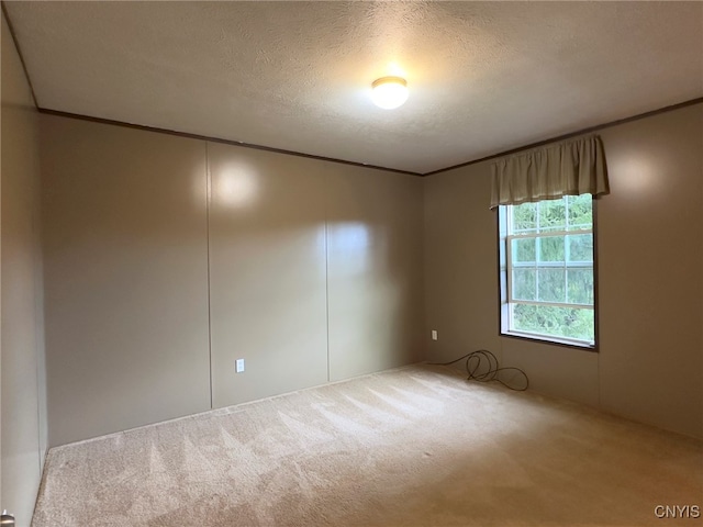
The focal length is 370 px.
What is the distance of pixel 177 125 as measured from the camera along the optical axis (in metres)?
3.05

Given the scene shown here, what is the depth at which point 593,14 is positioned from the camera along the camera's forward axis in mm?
1753

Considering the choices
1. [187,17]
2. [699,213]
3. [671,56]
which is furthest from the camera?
[699,213]

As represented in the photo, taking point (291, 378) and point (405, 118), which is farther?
point (291, 378)

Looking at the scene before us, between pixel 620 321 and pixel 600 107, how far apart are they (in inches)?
67.9

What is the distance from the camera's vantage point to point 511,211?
404cm

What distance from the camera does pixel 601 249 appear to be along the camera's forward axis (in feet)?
10.6

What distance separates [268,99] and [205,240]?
1384 mm

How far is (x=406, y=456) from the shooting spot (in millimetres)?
2510

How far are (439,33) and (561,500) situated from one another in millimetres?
2531

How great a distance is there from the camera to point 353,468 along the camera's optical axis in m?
2.38

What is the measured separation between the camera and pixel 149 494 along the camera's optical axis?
2.14m

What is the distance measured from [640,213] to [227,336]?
3.63 metres

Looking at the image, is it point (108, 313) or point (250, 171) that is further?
point (250, 171)

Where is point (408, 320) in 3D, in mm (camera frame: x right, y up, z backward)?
(716, -716, -4738)

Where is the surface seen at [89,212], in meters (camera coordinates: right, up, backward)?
(-1.97, 0.38, -2.82)

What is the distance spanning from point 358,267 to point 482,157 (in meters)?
1.83

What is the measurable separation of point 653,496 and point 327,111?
10.2 feet

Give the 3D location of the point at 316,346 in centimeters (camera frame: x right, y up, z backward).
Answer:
(-37, -88, -397)

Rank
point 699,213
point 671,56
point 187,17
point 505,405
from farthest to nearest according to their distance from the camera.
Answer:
point 505,405 > point 699,213 > point 671,56 > point 187,17

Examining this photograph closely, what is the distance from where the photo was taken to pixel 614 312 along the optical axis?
10.3 feet

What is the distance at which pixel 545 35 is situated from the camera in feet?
6.27

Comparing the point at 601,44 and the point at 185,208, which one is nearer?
the point at 601,44
